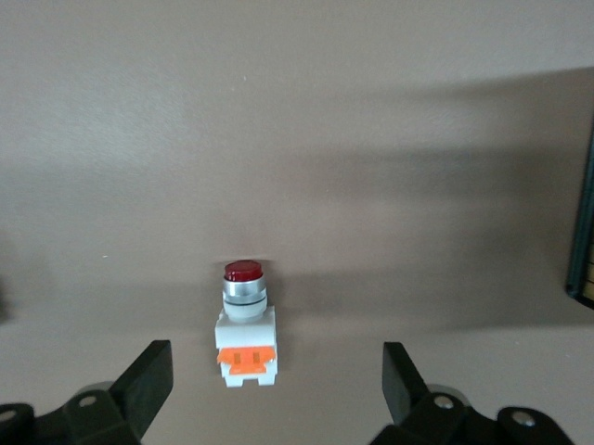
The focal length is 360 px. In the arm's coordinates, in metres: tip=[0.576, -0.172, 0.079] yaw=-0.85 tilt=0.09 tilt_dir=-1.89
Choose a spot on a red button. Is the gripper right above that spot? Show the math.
Red button: pixel (246, 324)
Where the gripper would land: (279, 294)
Error right in the picture ≈ -0.020 m
Error up in the picture ≈ -0.009 m
Picture right, in the arm's axes = (cos(yaw), sin(yaw)) = (cos(-0.85), sin(-0.85)) = (0.660, -0.751)
Picture up, in the arm's axes = (-sin(yaw), cos(yaw)) = (0.751, 0.660)
Move = error right × picture right + error up × picture up = -0.020 × (0.660, -0.751) + (-0.009) × (0.751, 0.660) = (-0.020, 0.009) m
New position = tip + move = (0.576, -0.172) + (-0.020, 0.009) = (0.556, -0.163) m
Distance to move = √((-0.020)² + 0.009²) = 0.022 m
Lined up (within 0.02 m)? 0.022 ≥ 0.02, so no
